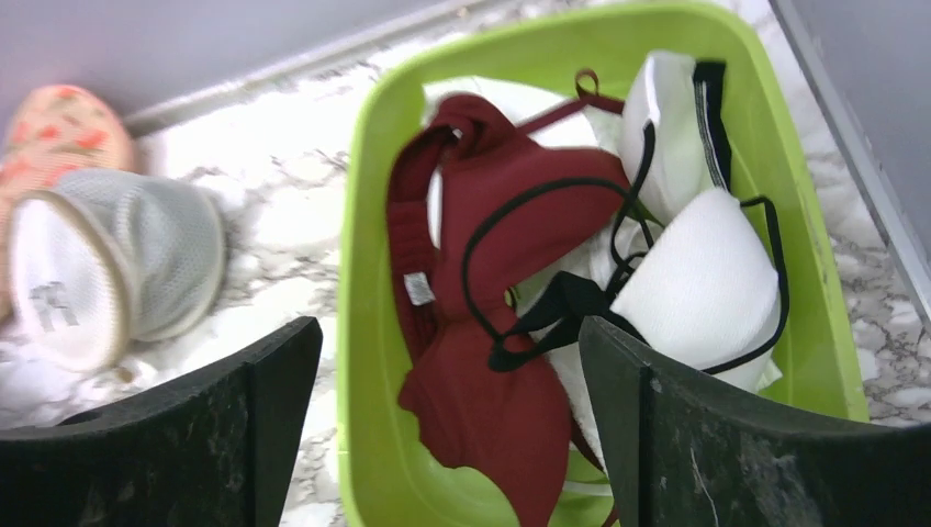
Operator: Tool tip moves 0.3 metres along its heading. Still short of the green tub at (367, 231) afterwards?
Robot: nope
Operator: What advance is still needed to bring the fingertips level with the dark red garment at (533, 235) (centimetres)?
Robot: 9.7
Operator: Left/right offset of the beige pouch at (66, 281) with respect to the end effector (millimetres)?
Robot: left 310
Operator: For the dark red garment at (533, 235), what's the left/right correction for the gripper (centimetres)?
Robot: right 4.3
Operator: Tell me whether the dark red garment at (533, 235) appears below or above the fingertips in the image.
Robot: above
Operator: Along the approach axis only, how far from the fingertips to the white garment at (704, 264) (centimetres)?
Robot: 6.2
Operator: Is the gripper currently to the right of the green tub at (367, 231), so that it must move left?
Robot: yep
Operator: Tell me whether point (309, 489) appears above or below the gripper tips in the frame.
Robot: below
